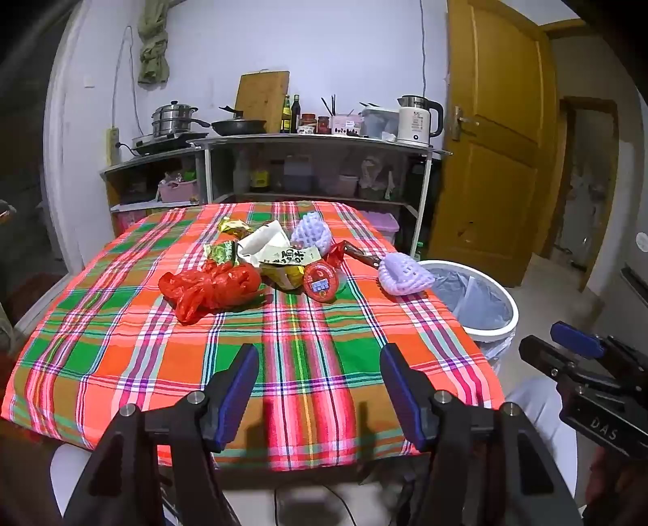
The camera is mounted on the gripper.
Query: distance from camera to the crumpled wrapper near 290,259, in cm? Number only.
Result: 32.0
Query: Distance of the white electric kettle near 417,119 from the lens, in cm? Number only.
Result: 82.5
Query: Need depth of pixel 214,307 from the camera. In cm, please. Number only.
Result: 25.0
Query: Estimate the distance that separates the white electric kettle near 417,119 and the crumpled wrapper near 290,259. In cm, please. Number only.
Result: 93.6
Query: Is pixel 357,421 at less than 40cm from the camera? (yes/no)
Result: yes
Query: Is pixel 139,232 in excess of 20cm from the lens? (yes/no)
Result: yes
